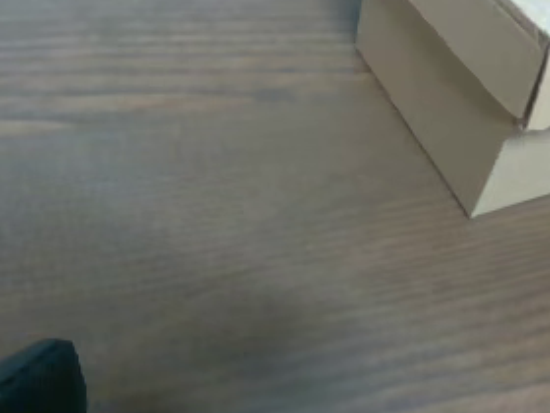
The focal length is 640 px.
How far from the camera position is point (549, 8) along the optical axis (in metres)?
0.24

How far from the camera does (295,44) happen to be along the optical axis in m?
0.44

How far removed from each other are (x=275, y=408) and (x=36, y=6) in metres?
0.33

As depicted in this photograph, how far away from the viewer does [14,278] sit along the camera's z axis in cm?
30.4

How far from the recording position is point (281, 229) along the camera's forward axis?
326mm

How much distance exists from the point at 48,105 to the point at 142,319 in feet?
0.54

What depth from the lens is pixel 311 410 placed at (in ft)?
0.85

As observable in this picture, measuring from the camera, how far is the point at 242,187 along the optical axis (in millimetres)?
346

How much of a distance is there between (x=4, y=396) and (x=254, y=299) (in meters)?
0.21

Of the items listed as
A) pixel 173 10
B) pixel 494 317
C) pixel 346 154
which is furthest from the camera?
pixel 173 10

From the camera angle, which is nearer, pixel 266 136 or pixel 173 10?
pixel 266 136

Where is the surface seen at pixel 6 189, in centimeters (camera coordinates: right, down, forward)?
(-13.1, -0.9, 34.2)

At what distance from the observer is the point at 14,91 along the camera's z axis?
39.8cm

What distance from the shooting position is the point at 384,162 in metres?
0.36

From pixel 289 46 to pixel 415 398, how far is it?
0.858 feet

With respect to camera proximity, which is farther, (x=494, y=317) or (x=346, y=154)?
(x=346, y=154)

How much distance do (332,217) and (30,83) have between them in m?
0.20

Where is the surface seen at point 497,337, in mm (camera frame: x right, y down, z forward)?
(101, 59, 282)

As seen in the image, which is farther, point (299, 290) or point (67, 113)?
point (67, 113)

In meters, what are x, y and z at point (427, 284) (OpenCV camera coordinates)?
(0.073, 0.037, 0.302)

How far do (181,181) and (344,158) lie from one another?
90 mm

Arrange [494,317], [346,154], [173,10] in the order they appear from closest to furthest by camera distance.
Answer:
[494,317] < [346,154] < [173,10]

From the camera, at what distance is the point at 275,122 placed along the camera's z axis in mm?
385
